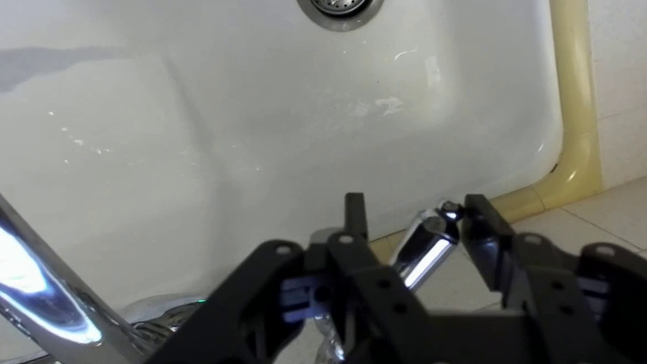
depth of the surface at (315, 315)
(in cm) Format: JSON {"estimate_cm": 12.2}
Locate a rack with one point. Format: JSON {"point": null}
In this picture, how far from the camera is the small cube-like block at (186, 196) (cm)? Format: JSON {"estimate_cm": null}
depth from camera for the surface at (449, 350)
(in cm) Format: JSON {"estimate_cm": 7.5}
